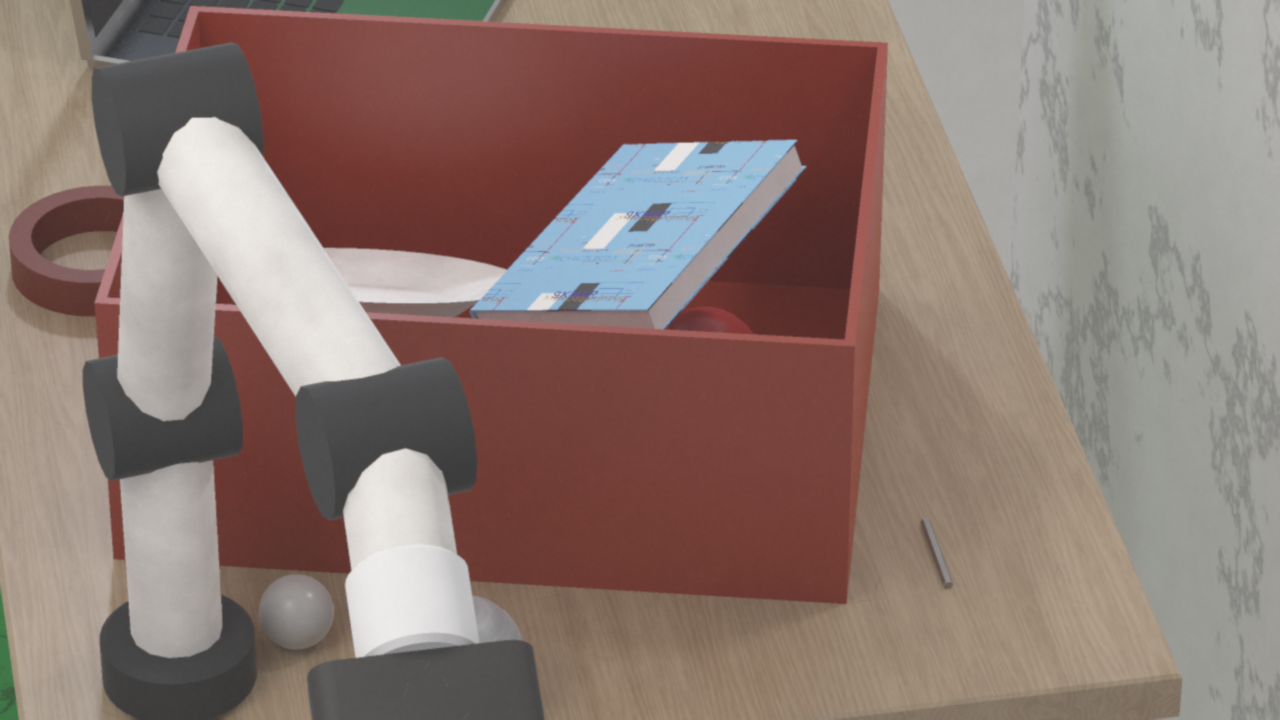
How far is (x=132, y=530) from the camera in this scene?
262.8 cm

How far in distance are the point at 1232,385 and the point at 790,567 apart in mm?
639

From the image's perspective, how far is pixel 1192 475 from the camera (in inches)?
134.95

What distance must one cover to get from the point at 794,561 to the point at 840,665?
66 mm

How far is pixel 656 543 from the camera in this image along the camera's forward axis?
274.8 centimetres

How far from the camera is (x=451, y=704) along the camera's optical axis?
88.13 inches

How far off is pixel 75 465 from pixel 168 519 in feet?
0.850

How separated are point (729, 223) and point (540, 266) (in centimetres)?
10.7

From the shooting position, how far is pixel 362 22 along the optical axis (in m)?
2.924

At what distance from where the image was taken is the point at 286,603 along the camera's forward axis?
270.2 centimetres

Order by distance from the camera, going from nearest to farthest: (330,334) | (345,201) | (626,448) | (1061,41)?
(330,334) → (626,448) → (345,201) → (1061,41)

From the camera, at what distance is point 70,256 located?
3.030 meters

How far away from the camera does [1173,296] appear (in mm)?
3427

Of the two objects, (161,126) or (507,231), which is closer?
(161,126)

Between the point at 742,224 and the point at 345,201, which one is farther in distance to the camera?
the point at 345,201

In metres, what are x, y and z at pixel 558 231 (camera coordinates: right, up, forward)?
(-0.045, 0.071, 2.821)

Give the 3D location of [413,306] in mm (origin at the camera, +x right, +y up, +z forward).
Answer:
(-123, 29, 2791)
